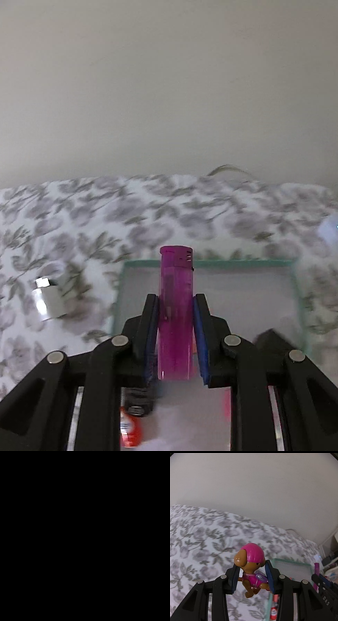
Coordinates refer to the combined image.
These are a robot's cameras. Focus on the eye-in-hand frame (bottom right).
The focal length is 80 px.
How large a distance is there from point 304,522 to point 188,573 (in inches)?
25.97

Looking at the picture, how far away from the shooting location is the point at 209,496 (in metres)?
0.403

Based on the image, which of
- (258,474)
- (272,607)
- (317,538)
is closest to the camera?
(272,607)

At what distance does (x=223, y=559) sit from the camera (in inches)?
10.40

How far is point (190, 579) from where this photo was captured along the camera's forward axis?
175 millimetres

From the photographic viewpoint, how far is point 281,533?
0.440 meters

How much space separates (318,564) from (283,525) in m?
0.367

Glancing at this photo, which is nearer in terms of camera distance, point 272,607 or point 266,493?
point 272,607

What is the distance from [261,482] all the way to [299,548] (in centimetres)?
41.5

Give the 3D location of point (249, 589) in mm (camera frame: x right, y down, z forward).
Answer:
(-6, 73, 92)

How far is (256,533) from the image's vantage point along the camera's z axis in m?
0.388

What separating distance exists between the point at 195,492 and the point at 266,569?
62.0 cm

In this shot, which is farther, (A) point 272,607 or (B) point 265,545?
(B) point 265,545

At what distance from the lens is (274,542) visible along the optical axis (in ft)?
1.243

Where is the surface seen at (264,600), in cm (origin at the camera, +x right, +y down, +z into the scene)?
(3.6, 21.1, 20.4)

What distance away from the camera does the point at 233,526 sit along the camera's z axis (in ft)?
1.238

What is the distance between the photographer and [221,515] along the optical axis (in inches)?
16.08
